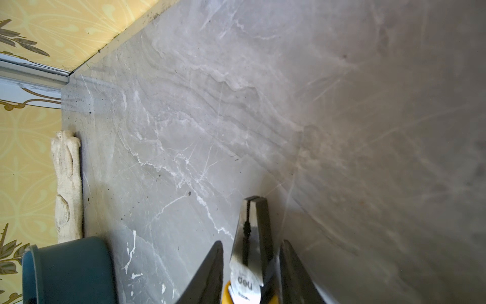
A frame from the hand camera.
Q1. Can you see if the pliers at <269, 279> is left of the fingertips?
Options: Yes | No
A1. No

